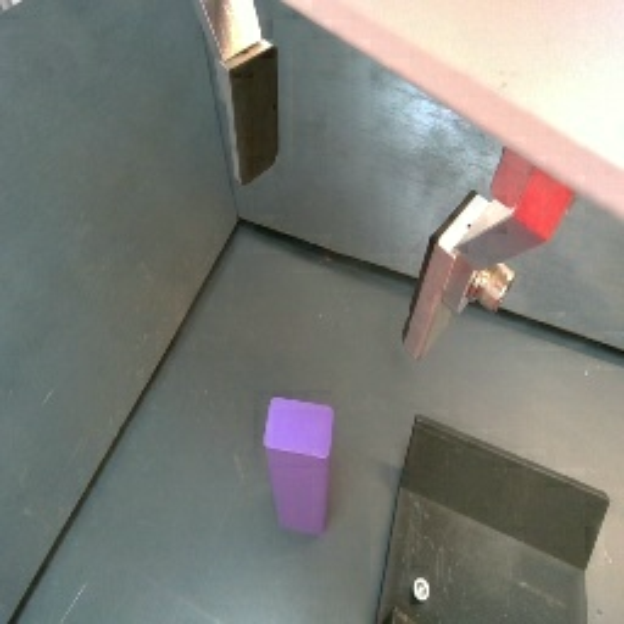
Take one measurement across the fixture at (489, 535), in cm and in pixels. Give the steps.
Real size ≈ 12.2 cm
Opposite edges: (395, 518), (591, 555)
Size in the image = √((591 − 395)² + (555 − 518)²) = 199 px
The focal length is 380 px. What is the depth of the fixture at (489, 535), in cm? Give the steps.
Distance from the camera = focal length × real size / size in the image = 380 × 12.2 / 199 = 23.3 cm
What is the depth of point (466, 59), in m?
0.067
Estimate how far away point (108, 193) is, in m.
0.307
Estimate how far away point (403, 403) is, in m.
0.306
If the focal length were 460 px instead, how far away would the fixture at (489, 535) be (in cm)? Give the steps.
Distance from the camera = focal length × real size / size in the image = 460 × 12.2 / 199 = 28.2 cm
